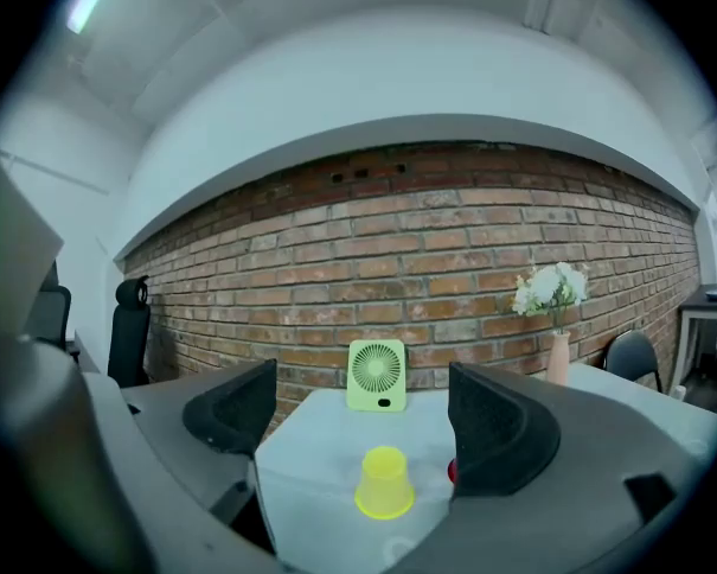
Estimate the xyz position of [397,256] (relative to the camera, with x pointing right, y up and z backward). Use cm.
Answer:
(9.9, 7.6, -44.1)

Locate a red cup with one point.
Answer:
[453,470]

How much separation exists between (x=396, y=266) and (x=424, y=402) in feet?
1.093

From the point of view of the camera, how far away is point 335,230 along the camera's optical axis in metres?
0.481

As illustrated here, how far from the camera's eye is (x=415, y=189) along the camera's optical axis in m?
0.439

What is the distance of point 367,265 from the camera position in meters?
0.457

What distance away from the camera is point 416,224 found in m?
0.435

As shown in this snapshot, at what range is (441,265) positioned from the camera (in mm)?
417

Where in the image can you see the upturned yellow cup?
(383, 484)

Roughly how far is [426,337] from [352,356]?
0.603 ft

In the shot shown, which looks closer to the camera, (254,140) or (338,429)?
(338,429)

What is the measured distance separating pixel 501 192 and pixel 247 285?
32.63 inches

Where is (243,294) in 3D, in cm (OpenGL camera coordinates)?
(-38.3, -2.9, -53.9)

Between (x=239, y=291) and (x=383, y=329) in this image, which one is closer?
(x=383, y=329)

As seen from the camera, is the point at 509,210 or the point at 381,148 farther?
the point at 381,148

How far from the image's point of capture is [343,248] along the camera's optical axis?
0.473 metres

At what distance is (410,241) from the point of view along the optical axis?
436mm

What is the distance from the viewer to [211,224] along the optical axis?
0.607 metres

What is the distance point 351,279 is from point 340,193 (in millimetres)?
255
